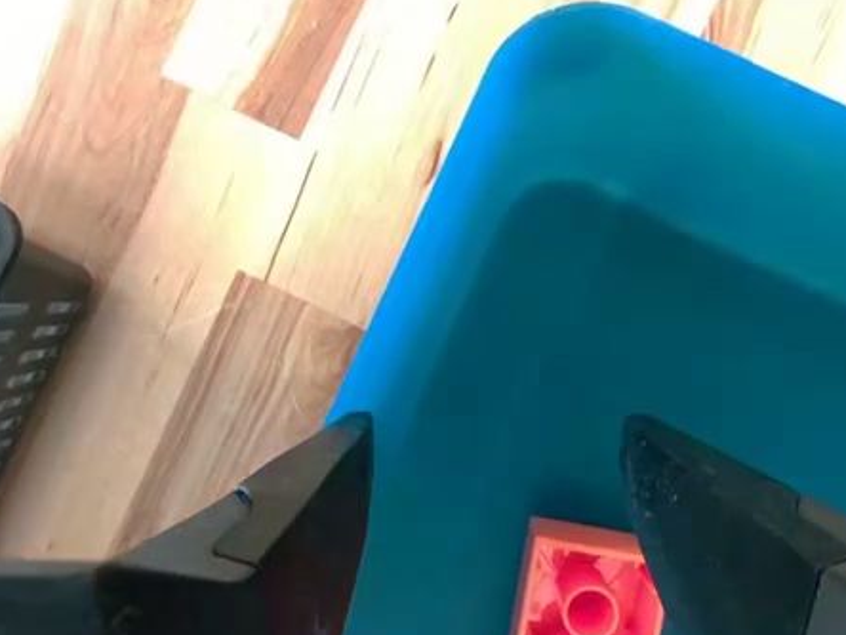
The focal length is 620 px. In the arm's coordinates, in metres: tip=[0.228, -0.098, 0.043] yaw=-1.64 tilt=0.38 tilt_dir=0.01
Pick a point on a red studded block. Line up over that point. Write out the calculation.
Red studded block: pixel (591, 599)
Where the gripper would land: (497, 413)
Error right in the image ≈ 0.022 m
Error up in the image ≈ -0.046 m
Image right, in the arm's axes = (cos(yaw), sin(yaw)) = (cos(-1.64), sin(-1.64)) = (-0.069, -0.998)
Image up, in the arm's axes = (-sin(yaw), cos(yaw)) = (0.998, -0.069)
Move = error right · image right + error up · image up = 0.022 · (-0.069, -0.998) + (-0.046) · (0.998, -0.069) = (-0.047, -0.019) m
Goal = tip + move = (0.228, -0.098) + (-0.047, -0.019) = (0.181, -0.117) m
Distance to move = √((-0.047)² + (-0.019)²) = 0.051 m
Lined up before the move (within 0.02 m)? 0.051 ≥ 0.02, so no
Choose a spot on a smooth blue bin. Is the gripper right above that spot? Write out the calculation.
Smooth blue bin: pixel (696, 275)
Where the gripper would land: (497, 413)
Error right in the image ≈ 0.054 m
Error up in the image ≈ 0.037 m
Image right, in the arm's axes = (cos(yaw), sin(yaw)) = (cos(-1.64), sin(-1.64)) = (-0.069, -0.998)
Image up, in the arm's axes = (-sin(yaw), cos(yaw)) = (0.998, -0.069)
Move = error right · image right + error up · image up = 0.054 · (-0.069, -0.998) + 0.037 · (0.998, -0.069) = (0.033, -0.056) m
Goal = tip + move = (0.228, -0.098) + (0.033, -0.056) = (0.261, -0.154) m
Distance to move = √(0.033² + (-0.056)²) = 0.065 m
Lined up (within 0.02 m)? 0.065 ≥ 0.02, so no
